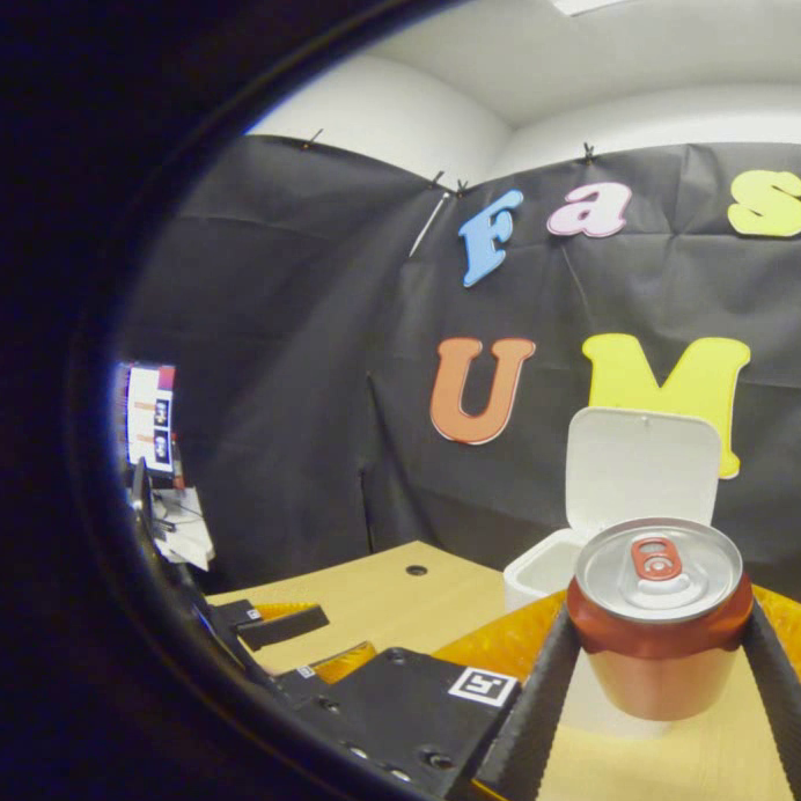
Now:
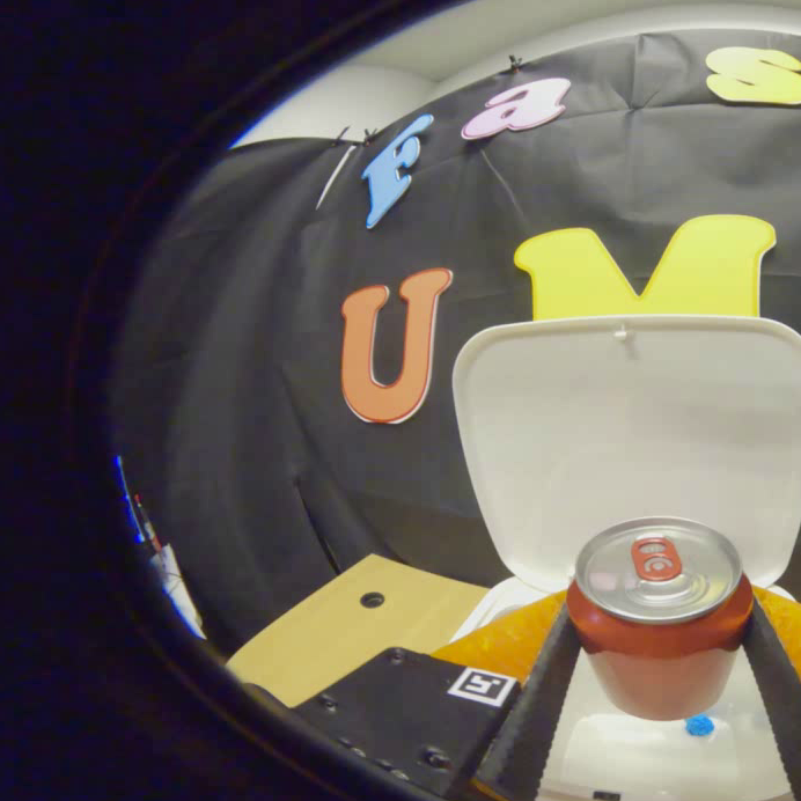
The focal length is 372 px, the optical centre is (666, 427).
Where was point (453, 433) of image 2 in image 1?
[519, 458]
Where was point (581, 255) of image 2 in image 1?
[627, 355]
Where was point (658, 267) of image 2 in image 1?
[673, 372]
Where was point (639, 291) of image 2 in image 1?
[660, 385]
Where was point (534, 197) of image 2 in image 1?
[599, 301]
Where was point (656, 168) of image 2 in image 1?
[683, 296]
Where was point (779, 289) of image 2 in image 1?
[748, 392]
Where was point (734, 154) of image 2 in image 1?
[737, 288]
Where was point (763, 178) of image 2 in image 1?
[753, 307]
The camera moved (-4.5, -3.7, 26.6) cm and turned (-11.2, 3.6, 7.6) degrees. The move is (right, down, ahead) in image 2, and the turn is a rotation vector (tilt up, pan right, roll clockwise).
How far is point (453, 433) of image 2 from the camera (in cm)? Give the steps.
In image 1: (519, 458)
Lens distortion: too large to triangulate
Depth by eye ≈ 51.9 cm
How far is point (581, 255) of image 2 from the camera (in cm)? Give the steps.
In image 1: (627, 355)
Lens distortion: too large to triangulate
Depth by eye ≈ 43.9 cm
